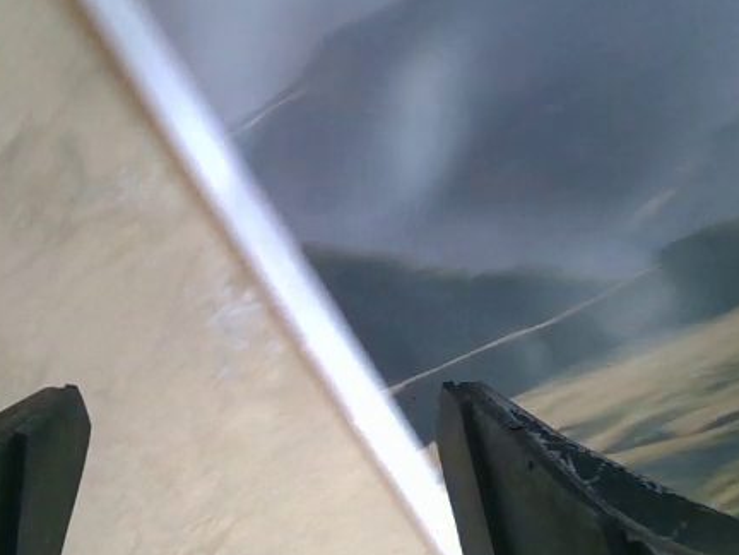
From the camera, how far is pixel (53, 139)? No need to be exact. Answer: Around 21 centimeters.
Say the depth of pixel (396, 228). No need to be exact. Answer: Around 19 centimeters.
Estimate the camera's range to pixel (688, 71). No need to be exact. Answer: Around 16 centimeters.
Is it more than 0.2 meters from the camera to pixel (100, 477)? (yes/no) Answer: Yes.
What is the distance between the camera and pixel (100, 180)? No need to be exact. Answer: Around 21 centimeters.
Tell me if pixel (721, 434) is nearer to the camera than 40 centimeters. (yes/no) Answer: Yes.
